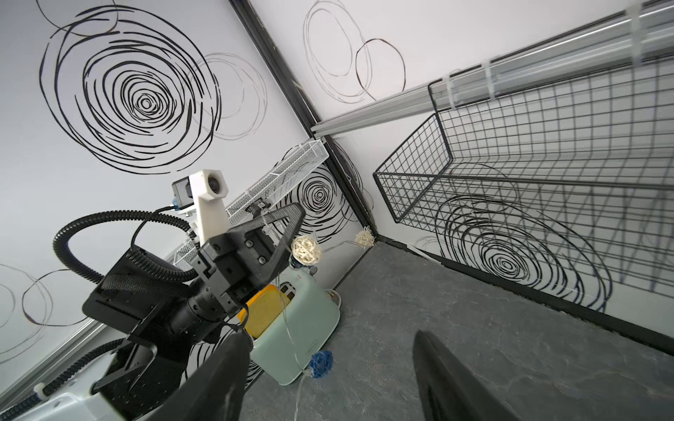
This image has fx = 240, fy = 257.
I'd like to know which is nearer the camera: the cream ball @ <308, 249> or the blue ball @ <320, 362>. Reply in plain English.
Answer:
Comparing the cream ball @ <308, 249> and the blue ball @ <320, 362>, the smaller distance from the camera belongs to the cream ball.
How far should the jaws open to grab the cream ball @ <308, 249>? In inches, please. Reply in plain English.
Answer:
For the cream ball @ <308, 249>, the width is 1.0 inches.
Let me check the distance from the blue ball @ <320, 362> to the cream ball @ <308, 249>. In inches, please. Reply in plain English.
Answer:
The Euclidean distance from the blue ball @ <320, 362> to the cream ball @ <308, 249> measures 18.0 inches.
